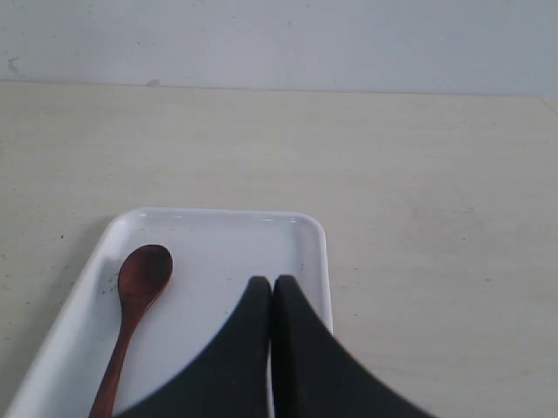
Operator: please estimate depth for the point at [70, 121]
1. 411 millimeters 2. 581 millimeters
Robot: 2
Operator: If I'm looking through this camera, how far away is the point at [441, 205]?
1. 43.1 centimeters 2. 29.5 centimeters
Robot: 1
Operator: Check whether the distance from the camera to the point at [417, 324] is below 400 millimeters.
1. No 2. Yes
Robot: 2
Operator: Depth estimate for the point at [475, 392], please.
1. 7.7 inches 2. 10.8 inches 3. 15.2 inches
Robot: 2
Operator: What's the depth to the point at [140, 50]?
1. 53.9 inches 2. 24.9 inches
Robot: 2
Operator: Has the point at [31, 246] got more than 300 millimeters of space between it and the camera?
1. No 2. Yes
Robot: 2
